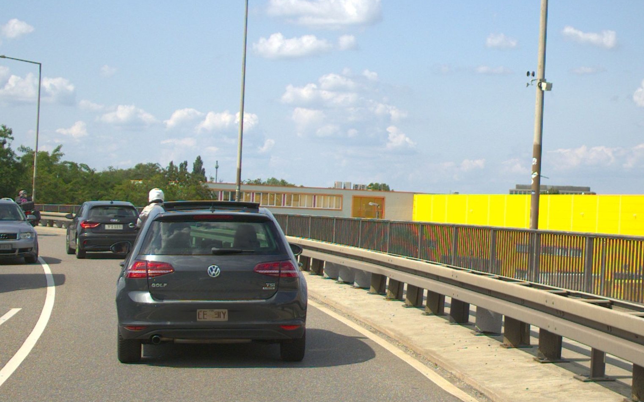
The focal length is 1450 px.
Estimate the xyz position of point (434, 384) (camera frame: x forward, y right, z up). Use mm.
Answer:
(11673, 910, -1475)

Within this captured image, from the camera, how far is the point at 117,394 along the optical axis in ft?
36.7

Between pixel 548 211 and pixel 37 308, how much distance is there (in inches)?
350

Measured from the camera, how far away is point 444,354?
13.6 meters

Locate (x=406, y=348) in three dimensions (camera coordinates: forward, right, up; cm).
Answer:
(1461, 85, -148)

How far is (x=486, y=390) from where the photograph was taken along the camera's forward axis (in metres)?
11.3

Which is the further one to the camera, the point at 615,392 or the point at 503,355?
the point at 503,355

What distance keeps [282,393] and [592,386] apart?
2386 millimetres

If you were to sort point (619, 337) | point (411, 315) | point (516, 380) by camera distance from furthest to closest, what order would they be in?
1. point (411, 315)
2. point (516, 380)
3. point (619, 337)

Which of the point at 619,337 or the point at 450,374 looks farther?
the point at 450,374

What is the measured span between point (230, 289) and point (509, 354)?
8.99 ft

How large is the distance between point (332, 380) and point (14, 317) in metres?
7.20

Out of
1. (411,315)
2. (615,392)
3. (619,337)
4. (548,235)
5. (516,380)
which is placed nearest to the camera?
(619,337)

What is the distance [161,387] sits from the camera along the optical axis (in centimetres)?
1165

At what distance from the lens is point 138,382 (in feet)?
38.6

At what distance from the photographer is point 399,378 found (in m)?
12.2

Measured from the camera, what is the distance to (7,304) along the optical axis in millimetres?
19913

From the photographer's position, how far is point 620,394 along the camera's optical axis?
413 inches

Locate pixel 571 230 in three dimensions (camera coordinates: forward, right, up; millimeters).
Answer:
(21660, 3727, -441)

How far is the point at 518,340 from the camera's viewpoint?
13723 millimetres

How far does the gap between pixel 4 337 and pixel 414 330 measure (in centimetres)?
445

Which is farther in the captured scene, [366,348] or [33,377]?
[366,348]

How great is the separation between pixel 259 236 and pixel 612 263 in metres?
8.85
